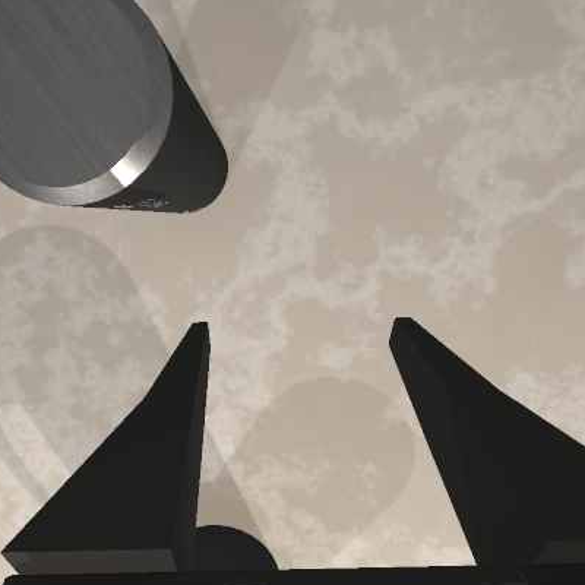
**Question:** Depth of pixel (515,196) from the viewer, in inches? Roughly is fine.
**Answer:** Looks like 9 inches.

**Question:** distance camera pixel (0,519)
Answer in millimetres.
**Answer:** It's roughly 239 millimetres from the lens.

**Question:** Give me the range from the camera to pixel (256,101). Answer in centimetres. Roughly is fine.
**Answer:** 20 centimetres, roughly.

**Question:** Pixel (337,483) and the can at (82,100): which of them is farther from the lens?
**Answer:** Looks like pixel (337,483).

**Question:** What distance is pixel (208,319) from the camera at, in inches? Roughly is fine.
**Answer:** I'd say 9 inches.

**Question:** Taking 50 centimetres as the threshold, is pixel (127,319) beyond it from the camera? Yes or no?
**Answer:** no

